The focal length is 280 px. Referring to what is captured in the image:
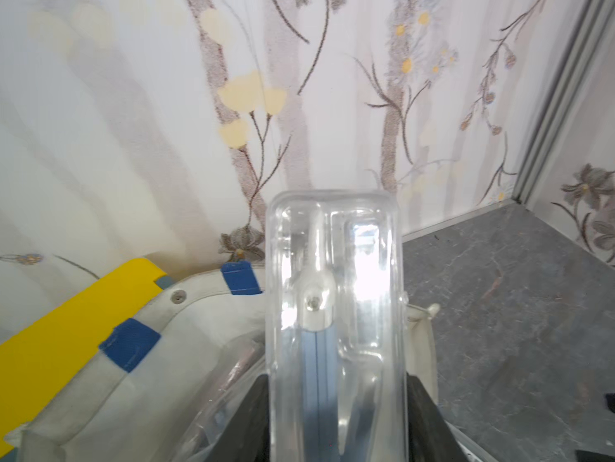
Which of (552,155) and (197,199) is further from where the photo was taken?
(552,155)

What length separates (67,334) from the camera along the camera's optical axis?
0.33 meters

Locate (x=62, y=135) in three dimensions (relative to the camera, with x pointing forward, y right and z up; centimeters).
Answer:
(35.0, -27.6, 10.3)

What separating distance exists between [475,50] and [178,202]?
0.53 metres

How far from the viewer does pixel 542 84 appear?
0.51m

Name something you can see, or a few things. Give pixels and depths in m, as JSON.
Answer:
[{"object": "open canvas bag", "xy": [106, 394], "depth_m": 0.238}]

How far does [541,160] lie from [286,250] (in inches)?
29.11

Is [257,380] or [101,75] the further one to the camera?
[101,75]

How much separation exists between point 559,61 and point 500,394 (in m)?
0.58

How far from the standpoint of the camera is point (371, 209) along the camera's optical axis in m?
0.10

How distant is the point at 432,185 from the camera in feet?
1.87

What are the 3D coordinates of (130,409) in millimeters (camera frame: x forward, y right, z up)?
(250, -146, -140)

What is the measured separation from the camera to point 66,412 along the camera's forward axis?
213mm

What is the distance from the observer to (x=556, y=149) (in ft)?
1.82

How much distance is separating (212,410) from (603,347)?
54.4 cm

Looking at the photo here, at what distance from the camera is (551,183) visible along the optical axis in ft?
1.91

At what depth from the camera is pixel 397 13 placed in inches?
14.88

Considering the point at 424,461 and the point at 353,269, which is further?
the point at 353,269
